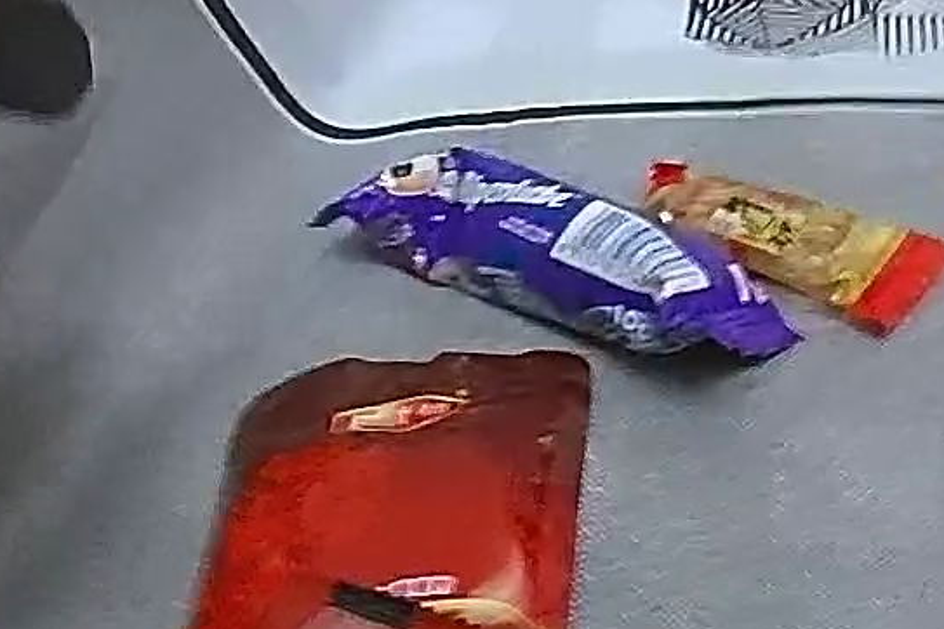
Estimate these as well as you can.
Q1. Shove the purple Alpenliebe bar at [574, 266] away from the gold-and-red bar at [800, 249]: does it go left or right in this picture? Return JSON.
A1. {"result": "left"}

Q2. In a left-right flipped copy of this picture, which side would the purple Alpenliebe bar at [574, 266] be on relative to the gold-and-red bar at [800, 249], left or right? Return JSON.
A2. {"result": "right"}

